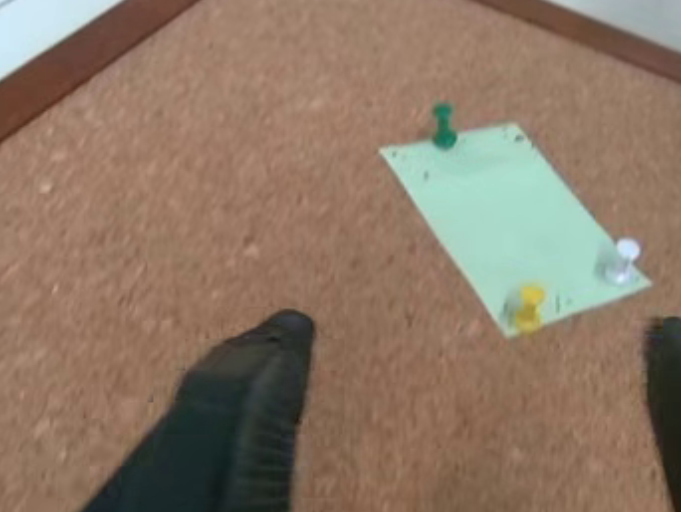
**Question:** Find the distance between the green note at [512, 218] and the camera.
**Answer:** Its depth is about 0.225 m.

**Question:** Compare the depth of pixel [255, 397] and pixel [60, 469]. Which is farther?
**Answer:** I think pixel [60, 469].

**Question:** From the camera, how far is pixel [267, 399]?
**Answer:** The depth is 0.082 m.

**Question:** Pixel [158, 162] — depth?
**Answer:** 0.226 m or so.

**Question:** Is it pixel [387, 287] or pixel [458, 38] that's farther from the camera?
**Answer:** Farther: pixel [458, 38]

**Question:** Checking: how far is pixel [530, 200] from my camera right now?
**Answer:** Maybe 0.232 m.

